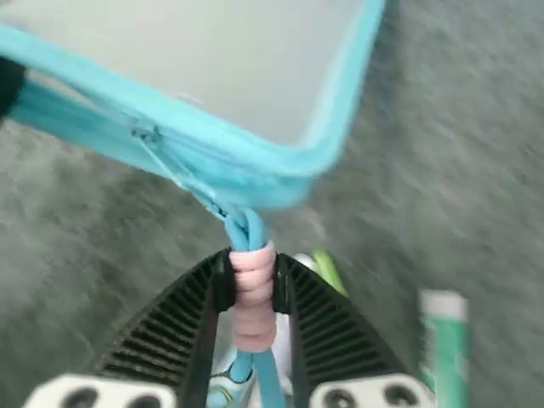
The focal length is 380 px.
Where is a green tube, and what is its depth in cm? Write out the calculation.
Pixel: (444, 343)
Endpoints: (425, 349), (468, 347)
Size in pixels = sqrt((468 - 425)^2 + (349 - 347)^2) = 43 px
Actual size: about 2.4 cm
Distance from the camera = focal length * actual size / size in pixels = 380 * 2.4 / 43 = 21.2 cm
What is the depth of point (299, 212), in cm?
21.9
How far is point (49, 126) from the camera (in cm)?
13.8
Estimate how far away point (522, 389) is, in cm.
20.3
